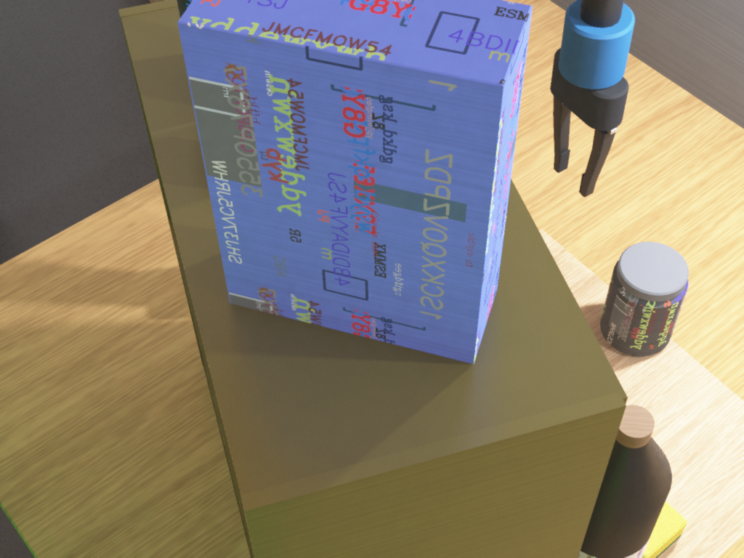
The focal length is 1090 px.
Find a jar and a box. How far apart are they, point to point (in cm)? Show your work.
Jar: at (644, 298), depth ≈ 117.7 cm
Box: at (361, 158), depth ≈ 55.1 cm
Difference in the image plane ≈ 31.2 cm
Depth difference = 117.7 - 55.1 = 62.6 cm
Total distance = √(difference in the image plane² + depth difference²) = √(31.2² + 62.6²) = 69.9 cm
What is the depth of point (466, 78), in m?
0.490
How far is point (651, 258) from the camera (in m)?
1.198
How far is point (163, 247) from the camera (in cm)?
137.4
